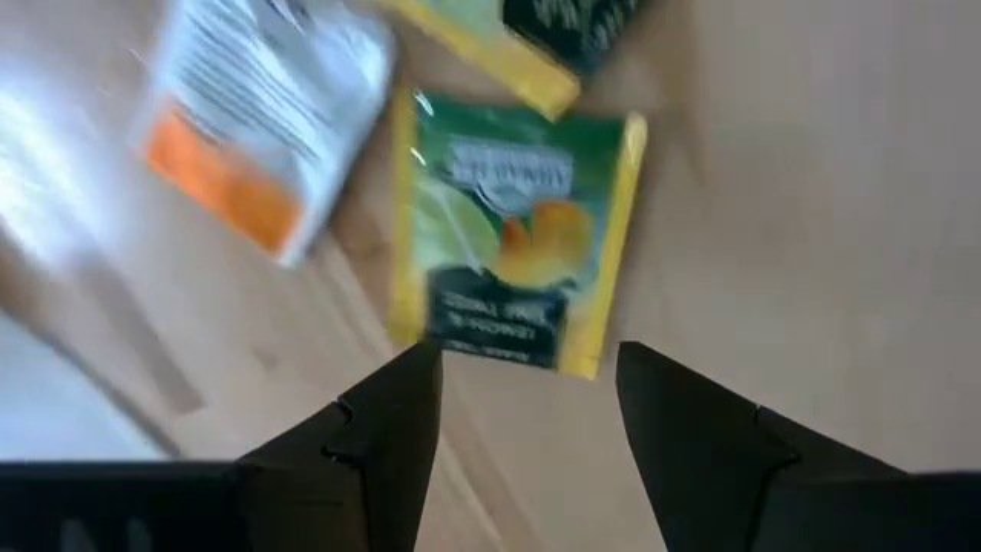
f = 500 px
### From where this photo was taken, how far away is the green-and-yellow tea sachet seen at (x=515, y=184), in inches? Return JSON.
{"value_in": 5.2}

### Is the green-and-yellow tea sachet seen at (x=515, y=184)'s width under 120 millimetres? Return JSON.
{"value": true}

